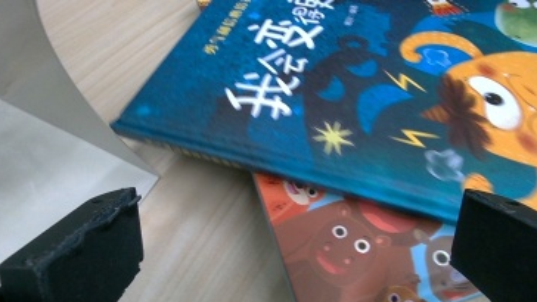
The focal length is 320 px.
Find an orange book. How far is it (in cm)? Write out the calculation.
Location: (354, 258)
Edge pixels: (283, 263), (420, 218)
Size in pixels = sqrt((420 - 283)^2 + (263 - 218)^2) = 144 px
Actual size: about 5.8 cm
Distance = focal length * actual size / size in pixels = 320 * 5.8 / 144 = 12.9 cm
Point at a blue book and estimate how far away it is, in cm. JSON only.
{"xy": [369, 96], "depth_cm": 15.6}
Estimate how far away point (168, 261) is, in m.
0.157
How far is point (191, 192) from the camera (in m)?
0.177
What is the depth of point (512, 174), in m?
0.120
